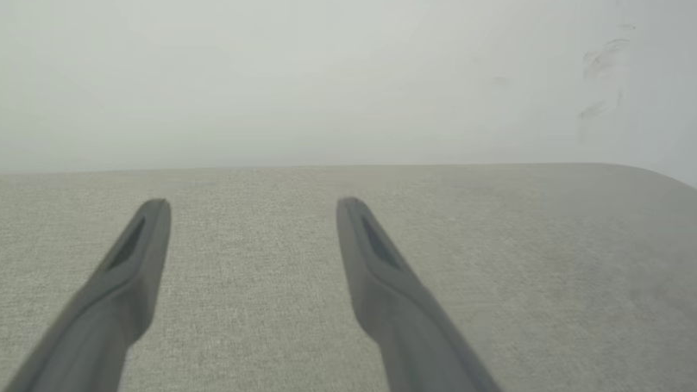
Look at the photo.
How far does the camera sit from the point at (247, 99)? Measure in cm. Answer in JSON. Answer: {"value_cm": 58.5}
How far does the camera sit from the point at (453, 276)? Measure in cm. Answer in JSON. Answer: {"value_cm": 33.6}
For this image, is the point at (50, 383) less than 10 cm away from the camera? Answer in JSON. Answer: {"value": true}
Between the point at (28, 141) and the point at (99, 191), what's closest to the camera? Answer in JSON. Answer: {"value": "point at (99, 191)"}
